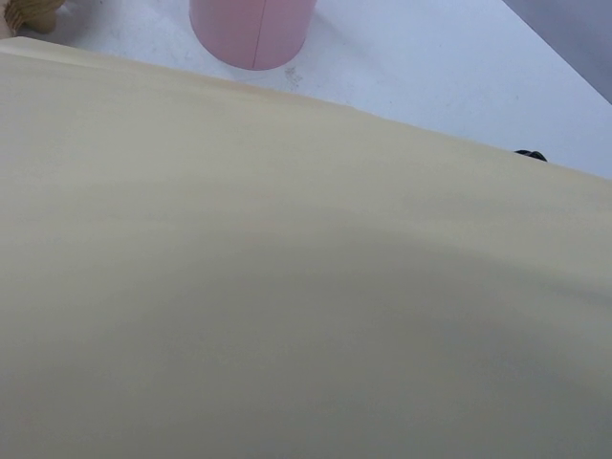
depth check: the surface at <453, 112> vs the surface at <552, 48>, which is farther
The surface at <552, 48> is further.
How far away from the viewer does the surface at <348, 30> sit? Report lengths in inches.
14.3 inches from the camera.
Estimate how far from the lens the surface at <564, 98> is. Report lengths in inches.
16.3 inches, roughly.
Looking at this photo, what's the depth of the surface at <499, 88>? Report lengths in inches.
15.5 inches from the camera.
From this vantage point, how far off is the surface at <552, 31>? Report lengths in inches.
Somewhere near 17.3 inches.
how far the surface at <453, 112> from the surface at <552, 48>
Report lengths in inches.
Straight line: 6.9 inches.
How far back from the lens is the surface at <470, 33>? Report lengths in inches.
15.8 inches, roughly.
